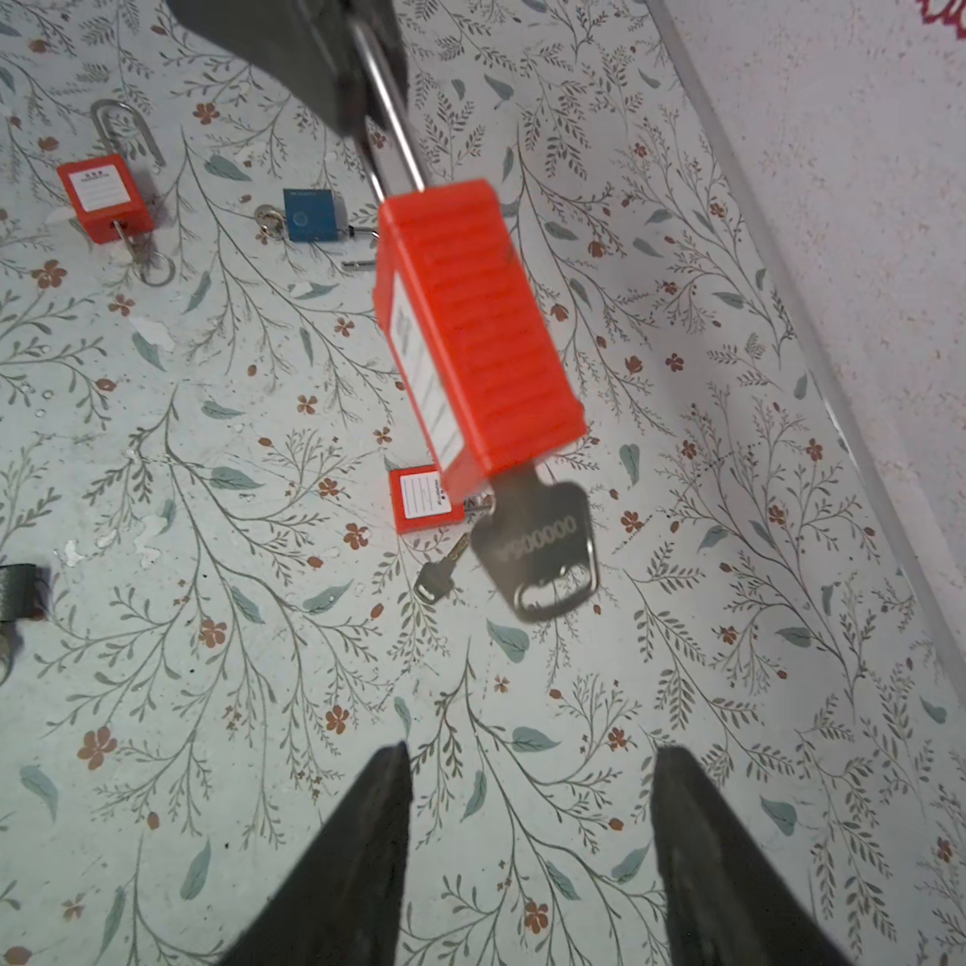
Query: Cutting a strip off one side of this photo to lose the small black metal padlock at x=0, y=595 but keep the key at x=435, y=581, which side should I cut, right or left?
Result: Left.
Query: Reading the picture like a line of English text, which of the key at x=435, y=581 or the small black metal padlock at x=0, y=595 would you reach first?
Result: The small black metal padlock.
